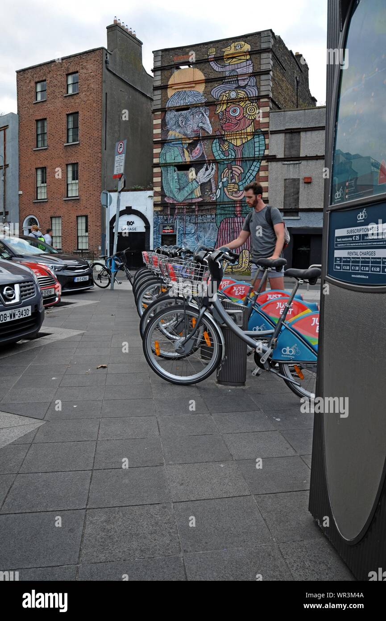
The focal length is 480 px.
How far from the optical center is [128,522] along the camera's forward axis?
247 cm

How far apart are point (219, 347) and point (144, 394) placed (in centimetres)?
85

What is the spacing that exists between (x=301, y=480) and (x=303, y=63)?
3204cm

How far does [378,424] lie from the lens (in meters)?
1.84

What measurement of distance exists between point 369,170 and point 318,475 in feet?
4.77

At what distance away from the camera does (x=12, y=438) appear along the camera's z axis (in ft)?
11.7

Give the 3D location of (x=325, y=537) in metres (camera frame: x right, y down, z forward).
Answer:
(0.65, 1.10, 2.36)

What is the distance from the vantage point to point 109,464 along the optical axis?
3143mm

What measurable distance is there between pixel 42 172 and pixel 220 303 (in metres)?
28.6

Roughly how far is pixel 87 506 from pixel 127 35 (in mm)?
32388

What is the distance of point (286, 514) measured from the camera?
2562 millimetres

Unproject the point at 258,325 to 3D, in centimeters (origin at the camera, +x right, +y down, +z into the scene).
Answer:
(64, 14, 477)

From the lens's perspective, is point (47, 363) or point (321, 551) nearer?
point (321, 551)

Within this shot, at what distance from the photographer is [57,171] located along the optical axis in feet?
96.0

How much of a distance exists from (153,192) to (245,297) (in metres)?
22.2

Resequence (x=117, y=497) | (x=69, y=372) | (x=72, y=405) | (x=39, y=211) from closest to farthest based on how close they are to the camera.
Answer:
(x=117, y=497), (x=72, y=405), (x=69, y=372), (x=39, y=211)

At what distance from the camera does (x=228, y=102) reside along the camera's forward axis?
24.7 metres

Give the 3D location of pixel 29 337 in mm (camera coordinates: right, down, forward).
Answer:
(-2389, 395, 7086)

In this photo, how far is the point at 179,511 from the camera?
2.58 meters

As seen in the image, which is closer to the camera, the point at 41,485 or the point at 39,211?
the point at 41,485

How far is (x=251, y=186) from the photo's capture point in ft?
20.8

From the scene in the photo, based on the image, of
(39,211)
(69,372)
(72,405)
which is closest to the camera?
(72,405)
